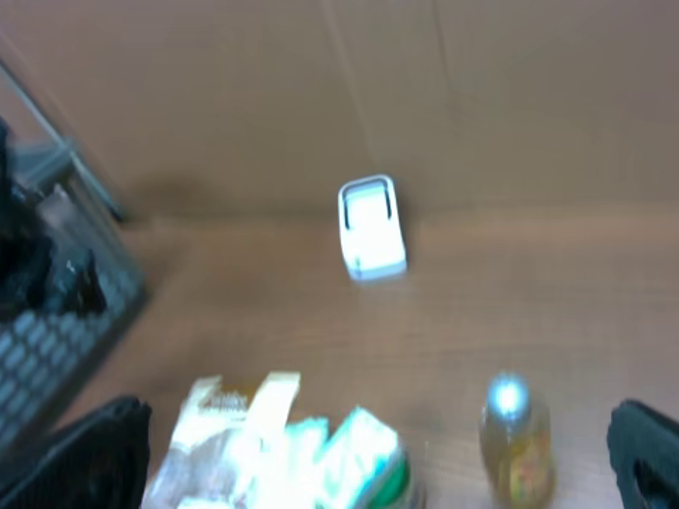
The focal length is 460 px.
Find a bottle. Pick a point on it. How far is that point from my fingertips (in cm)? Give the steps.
Where the fingertips would meet: pixel (389, 420), depth ≈ 9.5 cm
Bottle: pixel (515, 431), depth ≈ 33.2 cm
Ahead = object depth − fingertip depth = 33.2 − 9.5 = 23.7 cm
Right of the fingertips ≈ 9.1 cm
Down from the fingertips ≈ 9.6 cm
Straight-line distance = √(ahead² + right² + down²) = √(23.7² + 9.1² + 9.6²) = 27.1 cm
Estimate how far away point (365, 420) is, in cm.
39.6
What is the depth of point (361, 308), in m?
0.648
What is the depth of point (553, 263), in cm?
61.2
